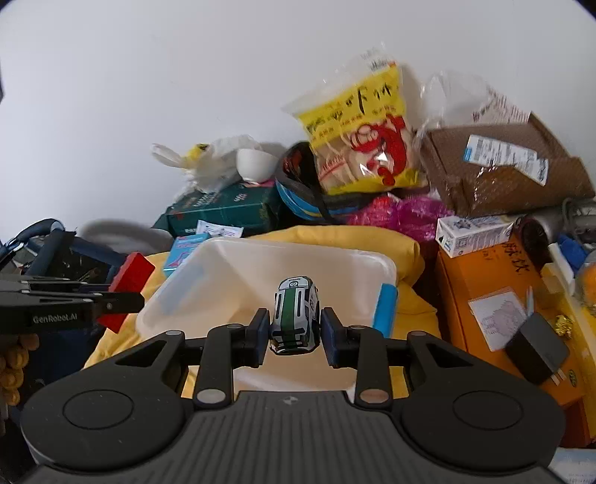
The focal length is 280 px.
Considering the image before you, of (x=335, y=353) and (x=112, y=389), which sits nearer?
(x=112, y=389)

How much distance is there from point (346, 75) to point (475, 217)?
394mm

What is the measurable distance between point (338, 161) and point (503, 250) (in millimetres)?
349

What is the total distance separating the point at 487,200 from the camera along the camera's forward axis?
0.314 metres

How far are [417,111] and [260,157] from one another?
13.87 inches

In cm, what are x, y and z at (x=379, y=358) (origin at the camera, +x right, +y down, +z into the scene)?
(2.4, 3.1, 7.4)

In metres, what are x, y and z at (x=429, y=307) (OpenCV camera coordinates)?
(0.197, 0.084, 0.374)

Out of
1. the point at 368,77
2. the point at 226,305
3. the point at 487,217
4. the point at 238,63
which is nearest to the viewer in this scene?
the point at 487,217

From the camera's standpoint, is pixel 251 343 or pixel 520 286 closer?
pixel 251 343

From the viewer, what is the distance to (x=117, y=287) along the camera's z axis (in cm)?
20.6

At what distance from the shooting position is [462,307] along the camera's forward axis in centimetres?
31.5

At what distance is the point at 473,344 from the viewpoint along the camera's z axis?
0.267m

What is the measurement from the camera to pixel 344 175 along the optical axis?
1.721ft

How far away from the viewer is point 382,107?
1.500 ft

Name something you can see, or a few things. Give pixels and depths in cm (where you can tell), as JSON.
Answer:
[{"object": "black charger", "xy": [536, 350]}, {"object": "brown parcel", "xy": [503, 168], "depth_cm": 29.0}, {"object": "orange box", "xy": [484, 290], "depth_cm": 28.8}, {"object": "red brick", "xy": [129, 285], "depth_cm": 21.4}]

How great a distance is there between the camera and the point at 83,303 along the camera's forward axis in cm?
14.5

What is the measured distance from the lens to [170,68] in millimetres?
552

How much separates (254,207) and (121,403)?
1.794 ft
